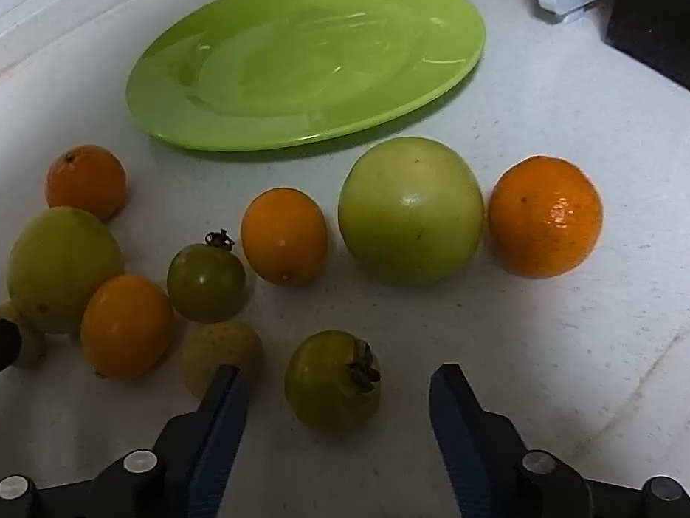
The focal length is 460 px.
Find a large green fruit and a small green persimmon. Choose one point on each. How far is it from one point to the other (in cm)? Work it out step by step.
Large green fruit: pixel (409, 209), depth ≈ 13.4 cm
Small green persimmon: pixel (332, 380), depth ≈ 12.0 cm
Gap in the image plane ≈ 5.3 cm
Depth gap = 13.4 − 12.0 = 1.4 cm
Distance = √(gap in the image plane² + depth gap²) = √(5.3² + 1.4²) = 5.5 cm
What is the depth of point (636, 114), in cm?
20.2
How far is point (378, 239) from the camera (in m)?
0.141
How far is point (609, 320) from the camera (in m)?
0.140
